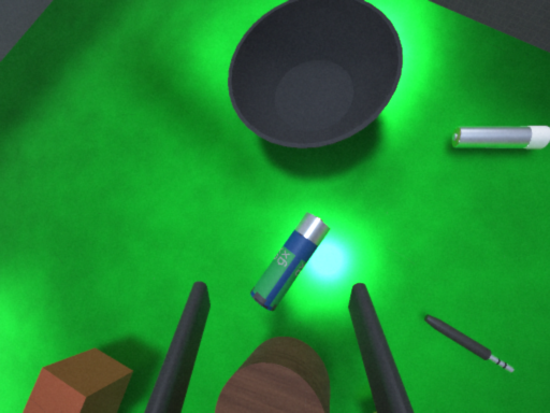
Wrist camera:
Which one is deeper in the image, the cylinder at (278, 381) or the cube at (80, 385)?
Answer:
The cube
Please tell me the depth of the bowl at (315, 71) as seen from the camera. I need it in metres.
Answer:
Roughly 0.218 m
need distance the cylinder at (278, 381) to the battery at (289, 261)
I need it in metres.
Answer:
Roughly 0.067 m
Which one is more in the foreground, pixel (198, 65) or the plug at (465, 341)?
Answer:
The plug at (465, 341)
Taking depth into account, what's the distance between the cube at (80, 385) and pixel (276, 151)? I need it in metres.
Answer:
Roughly 0.214 m
Out of pixel (294, 268) and pixel (202, 270), which is closer in?
Answer:
Pixel (294, 268)
Estimate the camera's range to the battery at (289, 261). I need it in metres.
Answer:
Roughly 0.176 m
